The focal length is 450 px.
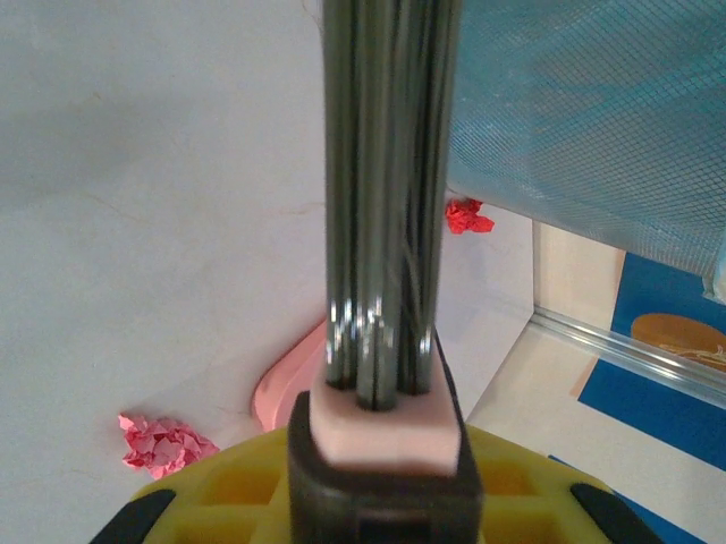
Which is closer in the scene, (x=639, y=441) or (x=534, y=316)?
(x=639, y=441)

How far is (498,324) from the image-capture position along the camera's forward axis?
712 mm

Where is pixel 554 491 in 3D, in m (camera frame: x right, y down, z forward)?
(0.027, 0.032, 0.064)

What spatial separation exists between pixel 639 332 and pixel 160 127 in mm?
808

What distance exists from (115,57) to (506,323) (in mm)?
676

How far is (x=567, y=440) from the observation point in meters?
0.74

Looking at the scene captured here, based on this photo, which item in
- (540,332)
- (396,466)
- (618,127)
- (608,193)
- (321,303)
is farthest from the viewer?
(540,332)

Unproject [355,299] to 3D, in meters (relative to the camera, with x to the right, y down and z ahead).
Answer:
(-0.001, 0.004, 0.061)

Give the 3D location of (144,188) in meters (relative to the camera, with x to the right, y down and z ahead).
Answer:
(-0.111, -0.042, 0.225)

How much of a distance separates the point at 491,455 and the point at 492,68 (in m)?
0.30

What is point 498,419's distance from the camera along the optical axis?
2.600 feet

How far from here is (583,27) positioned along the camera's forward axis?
0.26 meters

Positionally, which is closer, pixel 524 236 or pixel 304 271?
pixel 304 271

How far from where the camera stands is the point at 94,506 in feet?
0.85

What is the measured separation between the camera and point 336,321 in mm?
62

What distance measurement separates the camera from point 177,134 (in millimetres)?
229

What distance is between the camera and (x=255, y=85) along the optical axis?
254mm

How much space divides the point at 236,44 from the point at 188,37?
2.7cm

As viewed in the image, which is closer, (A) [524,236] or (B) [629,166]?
(B) [629,166]

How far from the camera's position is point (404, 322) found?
6.0 cm

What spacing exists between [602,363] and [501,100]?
672 millimetres

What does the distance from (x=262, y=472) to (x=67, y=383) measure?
0.21m

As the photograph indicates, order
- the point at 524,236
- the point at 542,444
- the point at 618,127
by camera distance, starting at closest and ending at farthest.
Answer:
the point at 618,127, the point at 524,236, the point at 542,444
